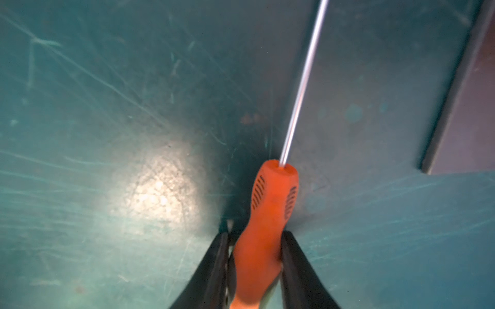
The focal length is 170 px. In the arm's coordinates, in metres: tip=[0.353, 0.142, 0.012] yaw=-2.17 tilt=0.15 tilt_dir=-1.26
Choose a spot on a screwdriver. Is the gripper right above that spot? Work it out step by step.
Screwdriver: pixel (255, 261)
Spot straight below the gripper: (256, 245)
Error right in the picture ~ -0.003 m
Error up in the picture ~ 0.014 m (measured parallel to the ground, though from here the point appears below the landing spot)
Picture right, in the arm's axes = (cos(yaw), sin(yaw)) = (cos(-2.17), sin(-2.17)) = (-0.564, -0.826)
Picture up, in the arm's axes = (-sin(yaw), cos(yaw)) = (0.826, -0.564)
Move = error right * picture right + error up * picture up = -0.003 * (-0.564, -0.826) + 0.014 * (0.826, -0.564) = (0.013, -0.005) m
Goal = tip + move = (0.353, 0.142) + (0.013, -0.005) = (0.366, 0.137) m
Distance to move = sqrt(0.013**2 + (-0.005)**2) = 0.014 m
Lined up (within 0.02 m)? 0.014 < 0.02, so yes
